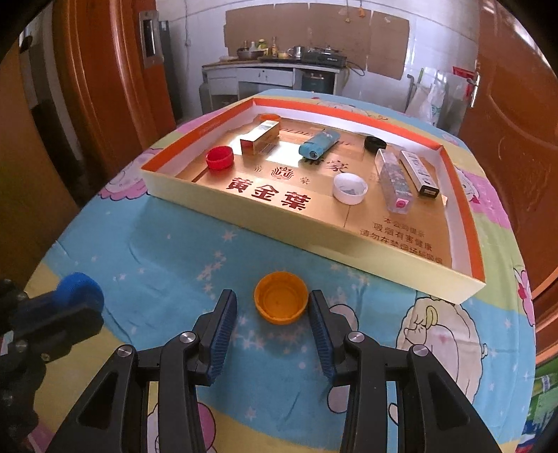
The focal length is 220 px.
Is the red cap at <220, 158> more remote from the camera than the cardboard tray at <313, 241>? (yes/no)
yes
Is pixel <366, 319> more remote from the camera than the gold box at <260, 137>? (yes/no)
no
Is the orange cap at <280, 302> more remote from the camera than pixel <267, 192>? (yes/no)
no
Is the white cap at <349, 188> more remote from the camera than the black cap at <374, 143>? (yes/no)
no
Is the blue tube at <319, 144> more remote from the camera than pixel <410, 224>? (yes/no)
yes
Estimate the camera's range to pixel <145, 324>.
4.3 in
